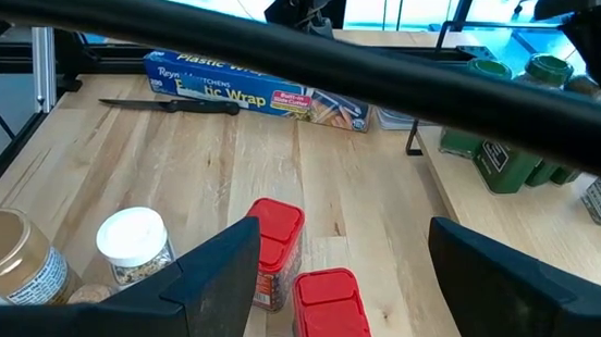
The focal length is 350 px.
Q: Which of the lid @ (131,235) or the tan-lidded jar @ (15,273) would come nearer the other if slid leftward in the camera's view?
A: The lid.
Q: To drag a cursor across this photo from the tan-lidded jar to the lid, which way would you move the mouse, left or right?
A: Right.
